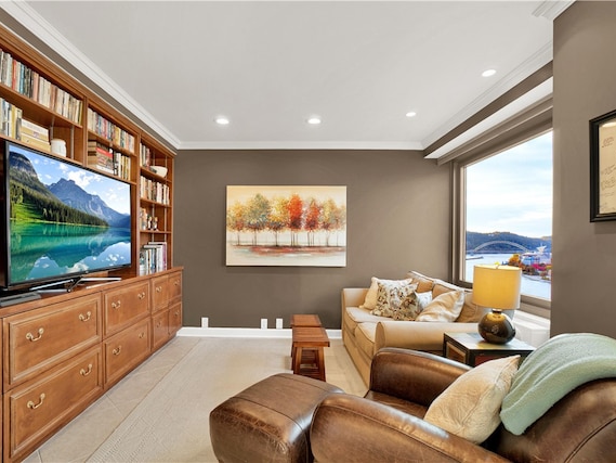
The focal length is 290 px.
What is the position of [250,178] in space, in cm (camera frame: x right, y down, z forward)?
(-81, -73, 401)

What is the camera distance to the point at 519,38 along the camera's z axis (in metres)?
1.93

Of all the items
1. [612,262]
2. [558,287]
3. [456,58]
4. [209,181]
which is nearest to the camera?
[612,262]

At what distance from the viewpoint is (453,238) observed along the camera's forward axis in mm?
4034

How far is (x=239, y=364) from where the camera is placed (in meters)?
3.06

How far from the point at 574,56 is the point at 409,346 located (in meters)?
1.96

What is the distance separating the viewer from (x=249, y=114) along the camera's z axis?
3.04 m

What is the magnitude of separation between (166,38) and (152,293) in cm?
237

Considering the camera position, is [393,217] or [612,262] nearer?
[612,262]

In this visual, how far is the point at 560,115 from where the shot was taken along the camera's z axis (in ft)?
5.41

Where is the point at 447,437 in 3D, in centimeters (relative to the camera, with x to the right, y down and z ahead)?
(46, 69, 100)

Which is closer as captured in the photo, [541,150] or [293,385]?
[293,385]

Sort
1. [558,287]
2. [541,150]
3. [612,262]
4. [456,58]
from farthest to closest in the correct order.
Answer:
[541,150] > [456,58] > [558,287] > [612,262]

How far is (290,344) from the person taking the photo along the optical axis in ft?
12.2

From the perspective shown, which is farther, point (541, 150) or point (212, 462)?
point (541, 150)

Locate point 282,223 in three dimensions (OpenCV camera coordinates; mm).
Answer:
(-368, -100, 3980)

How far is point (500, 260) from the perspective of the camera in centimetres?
323

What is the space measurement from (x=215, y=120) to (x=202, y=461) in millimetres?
3014

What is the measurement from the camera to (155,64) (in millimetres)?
2130

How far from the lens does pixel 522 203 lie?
9.59 feet

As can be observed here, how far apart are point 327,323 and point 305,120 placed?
261cm

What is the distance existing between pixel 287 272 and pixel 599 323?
3063 millimetres

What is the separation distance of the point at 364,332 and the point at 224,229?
231 centimetres
